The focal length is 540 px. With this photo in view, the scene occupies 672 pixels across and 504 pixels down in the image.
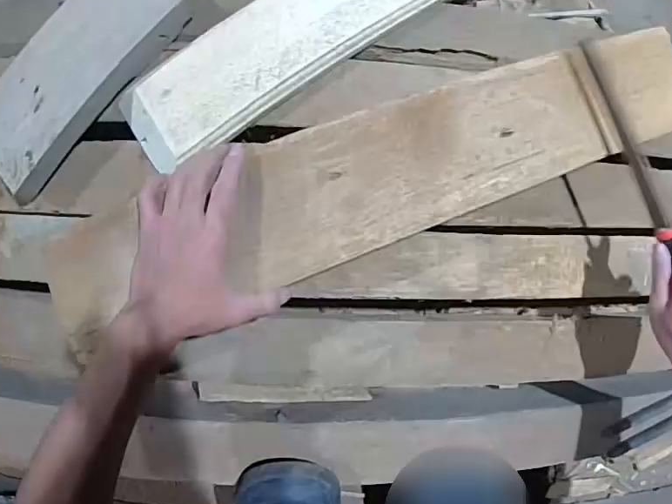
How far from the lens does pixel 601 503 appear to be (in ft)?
2.12

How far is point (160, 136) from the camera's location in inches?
18.93

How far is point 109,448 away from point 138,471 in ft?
0.76

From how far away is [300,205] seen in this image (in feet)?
1.47

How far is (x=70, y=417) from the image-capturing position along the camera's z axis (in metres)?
0.33

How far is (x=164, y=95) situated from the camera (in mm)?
478

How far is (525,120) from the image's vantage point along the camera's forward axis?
0.45 meters

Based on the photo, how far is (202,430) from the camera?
520 mm

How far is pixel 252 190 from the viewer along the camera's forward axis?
446mm

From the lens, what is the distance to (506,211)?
534 millimetres

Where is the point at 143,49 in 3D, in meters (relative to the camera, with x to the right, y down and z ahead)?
(-0.192, -0.181, 0.459)

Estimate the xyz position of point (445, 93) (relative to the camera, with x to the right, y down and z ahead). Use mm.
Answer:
(93, -139, 450)

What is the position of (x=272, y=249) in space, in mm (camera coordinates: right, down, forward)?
(-53, -2, 444)
